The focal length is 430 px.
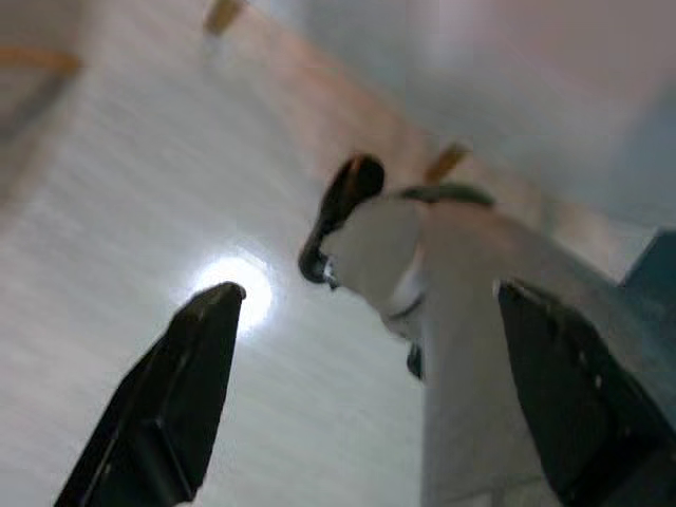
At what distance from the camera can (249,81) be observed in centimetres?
57.4

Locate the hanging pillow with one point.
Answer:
[466, 317]

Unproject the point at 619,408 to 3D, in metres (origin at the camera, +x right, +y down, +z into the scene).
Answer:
(0.045, 0.025, 0.070)

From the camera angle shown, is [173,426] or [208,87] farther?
[208,87]

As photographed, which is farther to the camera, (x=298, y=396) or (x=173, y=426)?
(x=298, y=396)

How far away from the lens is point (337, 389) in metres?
0.692

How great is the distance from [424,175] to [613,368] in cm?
58.4

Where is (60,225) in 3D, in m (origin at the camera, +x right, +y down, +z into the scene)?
(-0.365, -0.035, 0.562)

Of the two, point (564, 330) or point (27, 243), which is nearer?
point (564, 330)

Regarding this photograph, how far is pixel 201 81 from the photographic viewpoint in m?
0.559

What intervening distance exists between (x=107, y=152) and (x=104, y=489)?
1.909 ft

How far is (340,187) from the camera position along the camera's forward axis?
1.972 feet

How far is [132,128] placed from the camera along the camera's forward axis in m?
0.554

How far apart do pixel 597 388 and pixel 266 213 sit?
563mm

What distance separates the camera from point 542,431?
8.8cm

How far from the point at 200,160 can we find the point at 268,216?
11.8 cm

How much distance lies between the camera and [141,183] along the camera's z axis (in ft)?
1.883

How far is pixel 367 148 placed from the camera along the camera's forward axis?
2.036 ft
